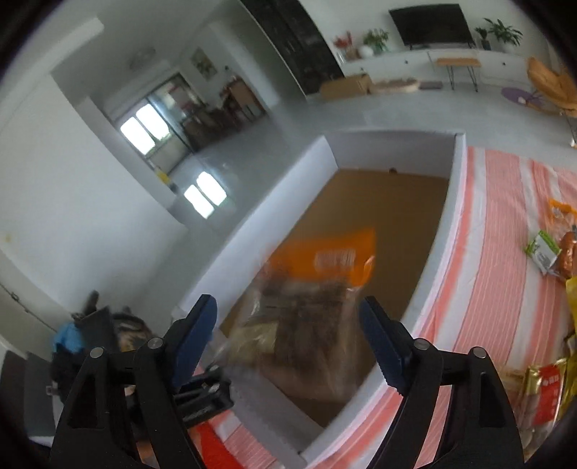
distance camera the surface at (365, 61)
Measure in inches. I'd estimate 70.2 in.
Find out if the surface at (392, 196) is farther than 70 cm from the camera Nope
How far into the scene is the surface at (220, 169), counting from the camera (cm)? It's about 263.9 cm away.
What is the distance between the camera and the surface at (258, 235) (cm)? It's roughly 36.1 cm from the lens.
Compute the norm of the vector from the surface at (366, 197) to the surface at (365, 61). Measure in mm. About 2522 mm.
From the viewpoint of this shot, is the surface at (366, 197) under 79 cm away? Yep
